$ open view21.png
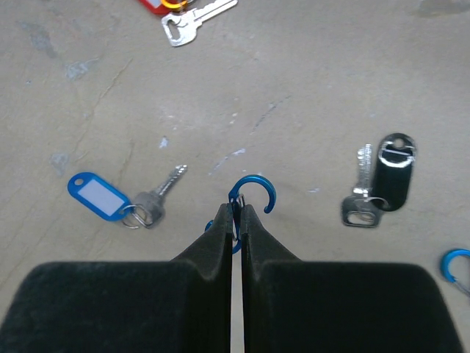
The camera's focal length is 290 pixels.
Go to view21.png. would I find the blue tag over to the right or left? left
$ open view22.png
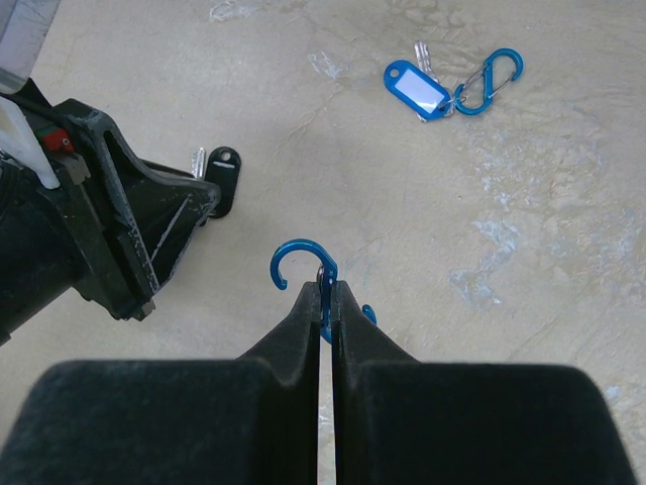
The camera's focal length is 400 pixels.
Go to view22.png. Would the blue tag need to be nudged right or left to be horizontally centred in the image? left
